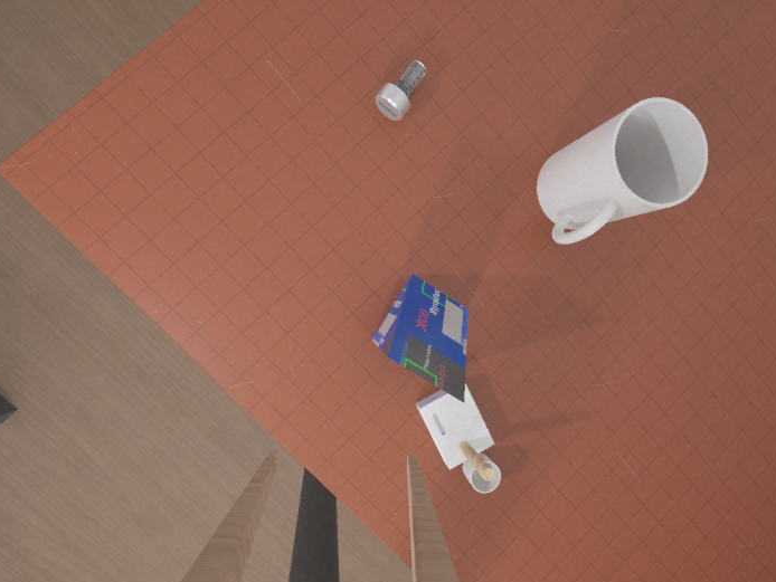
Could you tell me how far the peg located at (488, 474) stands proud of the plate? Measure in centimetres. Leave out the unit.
5.9
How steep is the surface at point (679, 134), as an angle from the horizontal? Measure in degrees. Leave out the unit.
90
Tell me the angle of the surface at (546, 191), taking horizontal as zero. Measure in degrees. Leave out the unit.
90
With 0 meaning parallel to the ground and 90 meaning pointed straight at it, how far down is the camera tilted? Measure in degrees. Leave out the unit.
81
